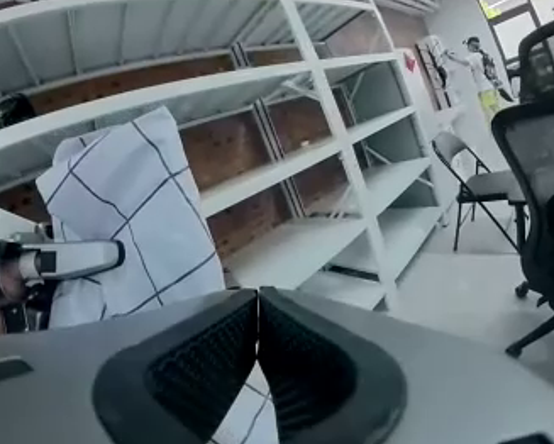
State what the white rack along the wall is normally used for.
It is normally used for storing things on its shelves.
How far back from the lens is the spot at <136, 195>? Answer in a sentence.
Looking through the camera, the spot at <136, 195> is about 0.6 ft away.
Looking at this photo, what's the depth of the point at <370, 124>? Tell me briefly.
The scene depth at the point at <370, 124> is 4.4 ft.
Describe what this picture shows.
A gripper's wide-angle view shows a white cloth with dark grid lines held up by another gripper in front of mostly empty white shelves, with chairs and a person in the background.
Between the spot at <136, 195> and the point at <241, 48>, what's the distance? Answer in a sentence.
The vector from the spot at <136, 195> to the point at <241, 48> has a length of 5.5 ft.
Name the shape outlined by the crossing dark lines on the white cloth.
Squares or diamonds
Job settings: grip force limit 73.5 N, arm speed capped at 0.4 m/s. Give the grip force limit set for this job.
73.5 N
